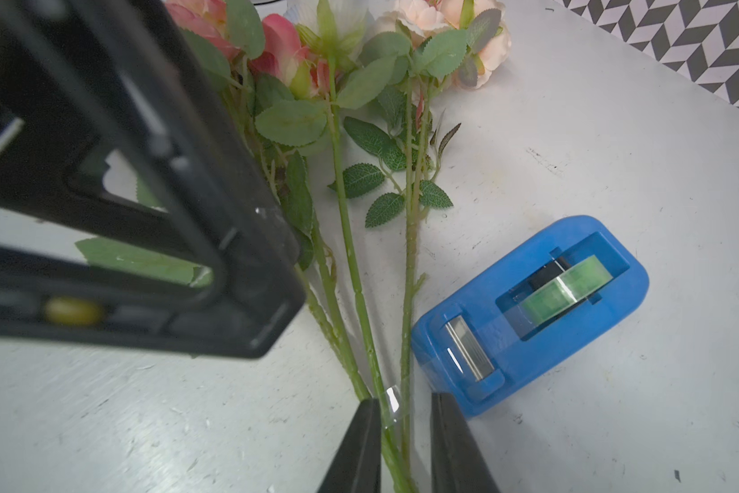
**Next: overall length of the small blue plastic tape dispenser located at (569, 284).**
12.0 centimetres

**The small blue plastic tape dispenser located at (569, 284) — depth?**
14.3 centimetres

